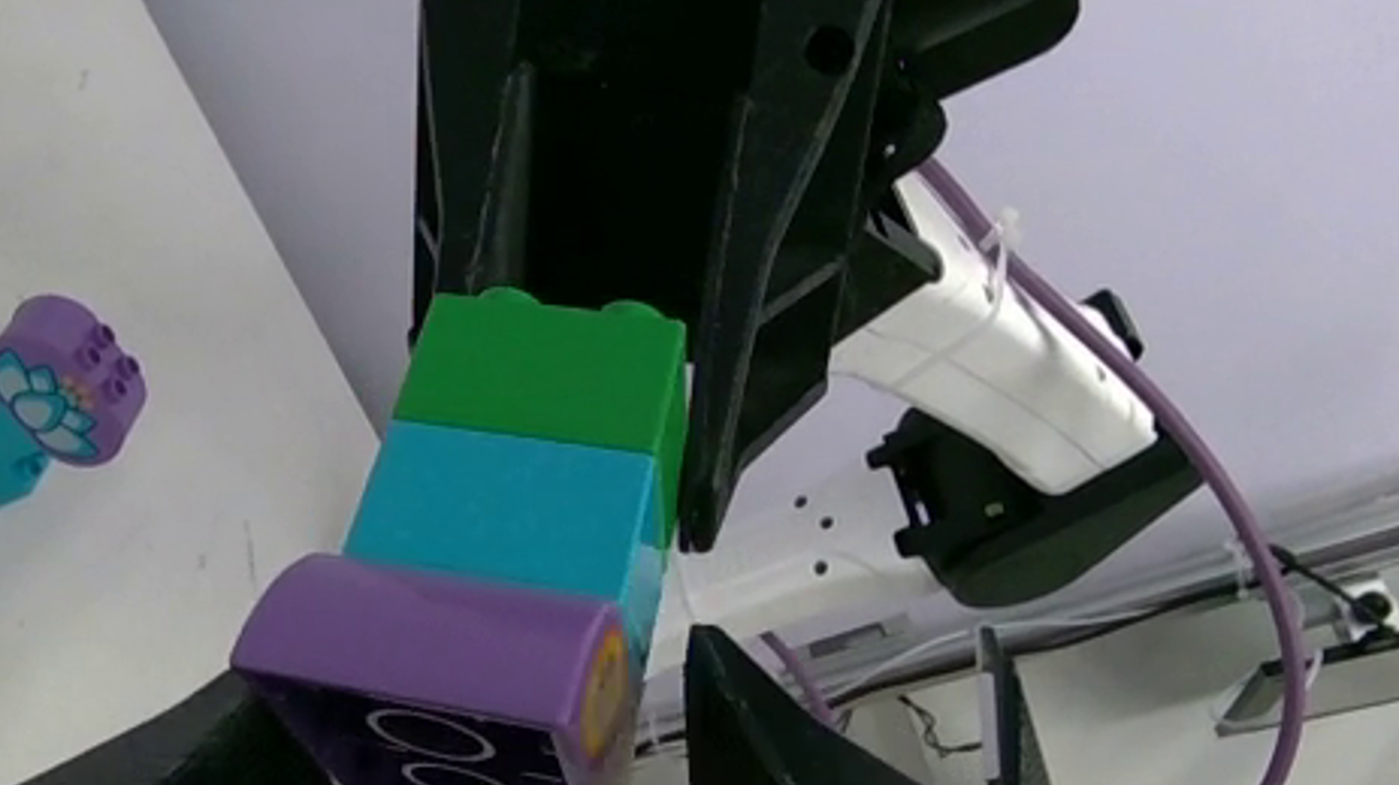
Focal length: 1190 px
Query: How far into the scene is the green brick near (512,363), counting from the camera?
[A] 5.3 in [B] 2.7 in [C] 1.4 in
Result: A
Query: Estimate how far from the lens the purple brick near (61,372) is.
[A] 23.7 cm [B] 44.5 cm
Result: B
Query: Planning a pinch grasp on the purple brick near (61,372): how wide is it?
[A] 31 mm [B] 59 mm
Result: B
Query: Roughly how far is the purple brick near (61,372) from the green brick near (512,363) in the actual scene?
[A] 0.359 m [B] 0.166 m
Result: A
